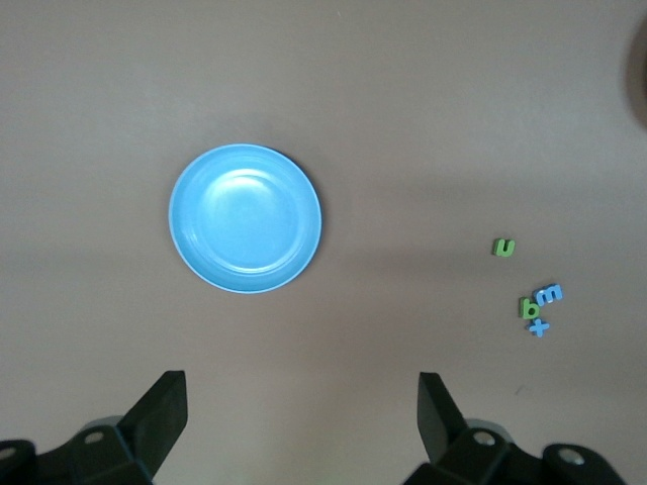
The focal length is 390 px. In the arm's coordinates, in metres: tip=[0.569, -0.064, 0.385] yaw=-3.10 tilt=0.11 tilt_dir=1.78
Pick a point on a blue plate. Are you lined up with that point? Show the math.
Blue plate: pixel (244, 211)
Going straight down, the gripper lands at: (313, 241)
Offset right in the image ≈ -0.093 m
Offset up in the image ≈ 0.039 m
Image right, in the arm's axes = (cos(yaw), sin(yaw)) = (cos(-3.10), sin(-3.10)) = (-0.999, -0.042)
Image up, in the arm's axes = (-sin(yaw), cos(yaw)) = (0.042, -0.999)
Move = offset right * image right + offset up * image up = -0.093 * (-0.999, -0.042) + 0.039 * (0.042, -0.999) = (0.095, -0.035) m
New position = tip + move = (0.569, -0.064) + (0.095, -0.035) = (0.664, -0.099) m
Length of the move = sqrt(0.095^2 + (-0.035)^2) = 0.101 m
Lined up (within 0.02 m)? 0.101 >= 0.02, so no
